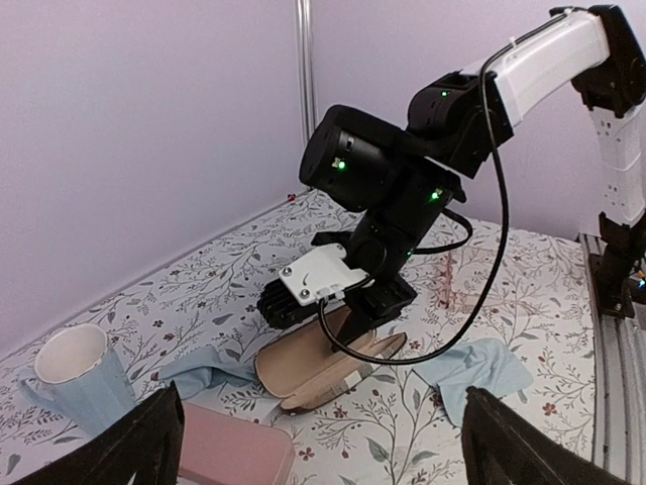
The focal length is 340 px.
- the point at (436, 435) range from camera (cm): 28.4
- z offset the point at (306, 87) from the point at (26, 220) (cm): 48.9
- Distance (the point at (306, 87), the point at (26, 220)) (cm): 74.8
- 3D distance between the point at (580, 116) and the point at (496, 455) (cm): 75.6
- distance from camera to the point at (580, 116) (cm): 54.7
- further back: the point at (496, 455) or the point at (477, 58): point at (477, 58)
- the point at (307, 395) distance to camera (cm): 33.2
